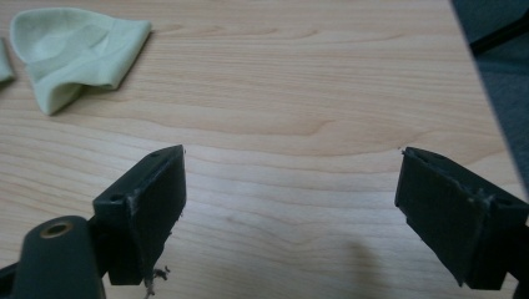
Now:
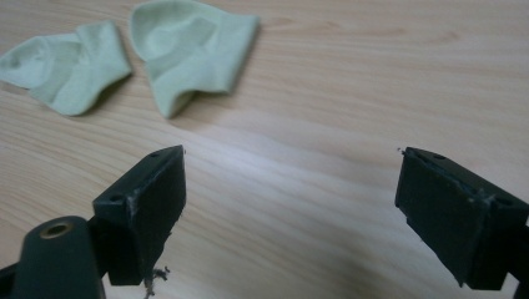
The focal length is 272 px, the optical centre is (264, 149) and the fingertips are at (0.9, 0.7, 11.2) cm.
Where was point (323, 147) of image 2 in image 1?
[203, 125]
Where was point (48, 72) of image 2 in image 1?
out of view
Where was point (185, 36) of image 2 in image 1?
[74, 40]
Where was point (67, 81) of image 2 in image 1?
out of view
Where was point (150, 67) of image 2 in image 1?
[32, 69]
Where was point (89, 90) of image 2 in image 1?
out of view
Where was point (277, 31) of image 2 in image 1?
[169, 35]
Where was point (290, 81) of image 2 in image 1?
[176, 74]
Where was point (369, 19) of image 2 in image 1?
[250, 22]
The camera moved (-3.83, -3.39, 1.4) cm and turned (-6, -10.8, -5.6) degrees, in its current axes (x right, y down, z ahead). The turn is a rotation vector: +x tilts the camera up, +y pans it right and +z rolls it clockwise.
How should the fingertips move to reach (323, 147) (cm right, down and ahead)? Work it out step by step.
In image 1: (203, 125)
Lens distortion: small
Corrected for the turn = (203, 125) rotated by (6, 10.8, 5.6) degrees = (259, 93)
Shift in x = 259 - 323 = -64 px
Pixels from centre = 259 - 264 = -5 px
Depth = (focal length × move right - pixels from centre × move ahead) / shift = (272 × (-3.83) - (-5) × 1.4) / (-64) = (-1041.76 - (-7)) / (-64) = -1034.76 / (-64) = 16.2 cm
Right of the camera = (x - centre x) × depth / focal length = (323 - 264) × 16.2 / 272 = 3.5 cm
Down from the camera = (y - centre y) × depth / focal length = (147 - 149) × 16.2 / 272 = -0.1 cm
Offset = (right, down, depth) - fingertips = (3.5, -0.1, 16.2) - (0.9, 0.7, 11.2) = (2.6, -0.8, 5.0) cm
If I closed now, would that point be between the fingertips? no
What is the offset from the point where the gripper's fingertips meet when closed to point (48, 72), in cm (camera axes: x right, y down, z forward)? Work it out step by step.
In image 1: out of view, so can't triangulate
Depth by eye ≈ 23.0 cm
Right of the camera ≈ -18.5 cm
Down from the camera ≈ -6.5 cm
Offset = (right, down, depth) - fingertips = (-18.5, -6.5, 23.0) - (0.9, 0.7, 11.2) = (-19.4, -7.2, 11.8) cm
If I closed now, would that point be between the fingertips? no
